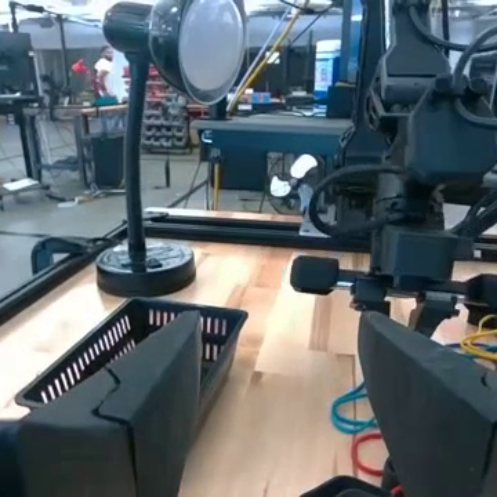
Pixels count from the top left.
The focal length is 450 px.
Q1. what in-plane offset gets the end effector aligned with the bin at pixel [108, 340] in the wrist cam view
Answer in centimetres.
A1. left by 12.0 centimetres, down by 13.7 centimetres

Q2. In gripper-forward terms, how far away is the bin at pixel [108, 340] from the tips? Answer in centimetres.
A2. 22.3 centimetres

